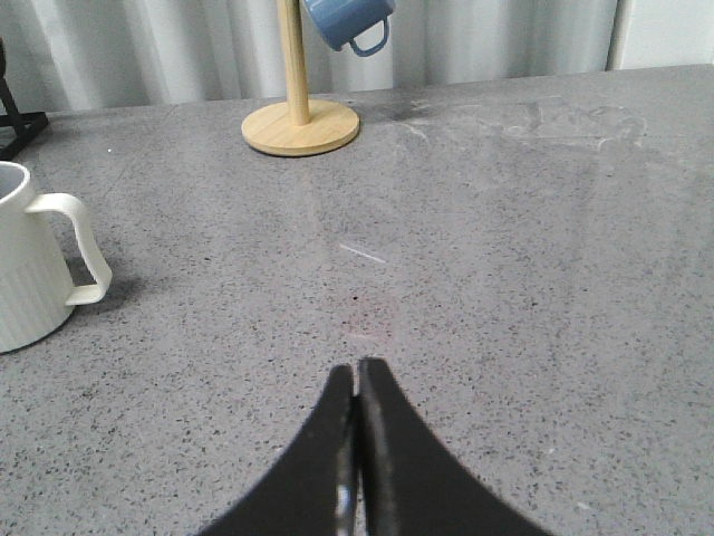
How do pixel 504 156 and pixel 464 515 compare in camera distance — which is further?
pixel 504 156

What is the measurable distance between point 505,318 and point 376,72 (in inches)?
18.69

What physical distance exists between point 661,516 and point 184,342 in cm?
26.6

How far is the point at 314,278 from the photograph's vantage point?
1.268 ft

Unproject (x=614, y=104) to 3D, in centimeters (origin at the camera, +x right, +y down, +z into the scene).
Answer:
(28.4, -16.5, 60.5)

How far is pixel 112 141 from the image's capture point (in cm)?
61.9

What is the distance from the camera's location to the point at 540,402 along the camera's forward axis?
0.287m

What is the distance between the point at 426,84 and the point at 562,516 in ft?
2.013

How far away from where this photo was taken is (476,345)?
1.060ft

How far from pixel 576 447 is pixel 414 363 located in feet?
0.303

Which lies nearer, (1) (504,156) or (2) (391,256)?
(2) (391,256)

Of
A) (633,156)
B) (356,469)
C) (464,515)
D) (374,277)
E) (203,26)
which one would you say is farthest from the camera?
(203,26)

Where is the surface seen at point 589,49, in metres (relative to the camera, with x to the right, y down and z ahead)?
(0.298, -0.259, 0.699)

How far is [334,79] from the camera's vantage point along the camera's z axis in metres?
0.730

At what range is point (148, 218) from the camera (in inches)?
18.61

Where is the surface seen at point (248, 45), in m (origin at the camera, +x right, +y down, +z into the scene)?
(-0.133, -0.264, 0.695)

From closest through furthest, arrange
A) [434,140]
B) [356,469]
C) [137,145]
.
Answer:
[356,469], [434,140], [137,145]

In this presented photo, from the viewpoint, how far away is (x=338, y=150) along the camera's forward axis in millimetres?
560

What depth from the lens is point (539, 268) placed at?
378 mm

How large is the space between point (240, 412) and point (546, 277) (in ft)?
0.706

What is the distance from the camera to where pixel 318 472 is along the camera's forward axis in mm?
74

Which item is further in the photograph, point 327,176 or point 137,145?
point 137,145

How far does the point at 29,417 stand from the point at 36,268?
88mm
